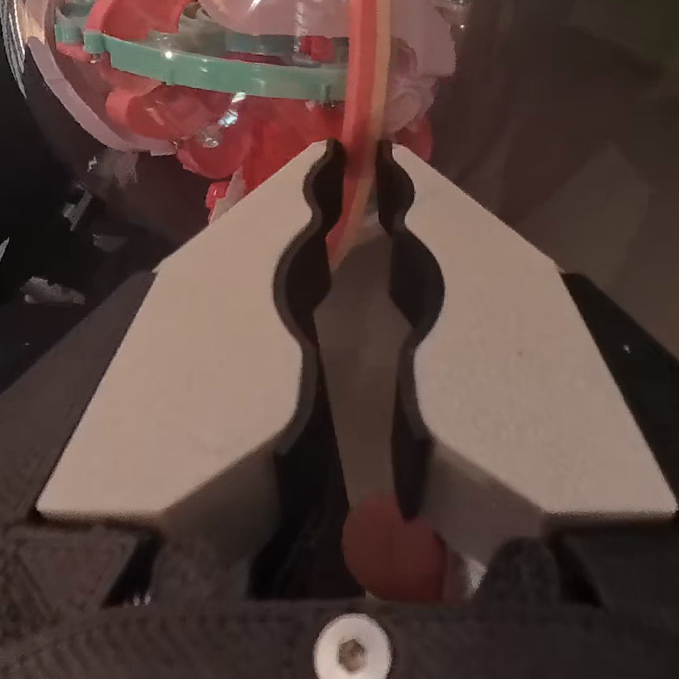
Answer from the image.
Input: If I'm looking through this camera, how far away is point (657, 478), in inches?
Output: 2.8 inches
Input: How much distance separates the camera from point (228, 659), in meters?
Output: 0.056 meters
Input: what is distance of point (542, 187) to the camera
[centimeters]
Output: 19.1 centimeters
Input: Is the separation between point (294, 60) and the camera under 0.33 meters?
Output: Yes
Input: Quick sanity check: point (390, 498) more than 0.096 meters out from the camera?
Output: Yes
